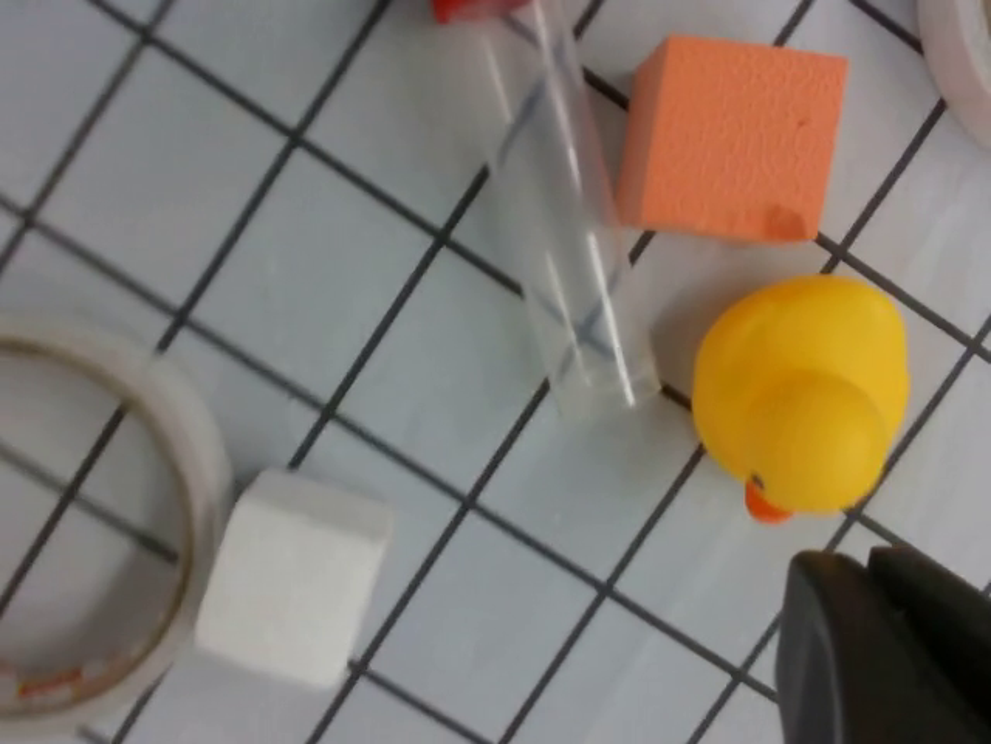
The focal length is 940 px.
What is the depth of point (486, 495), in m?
0.223
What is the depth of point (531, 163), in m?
0.220
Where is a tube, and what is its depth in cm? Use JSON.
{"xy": [565, 233], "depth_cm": 22.1}
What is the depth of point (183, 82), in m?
0.219
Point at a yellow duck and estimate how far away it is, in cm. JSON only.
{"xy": [801, 389], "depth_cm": 18.1}
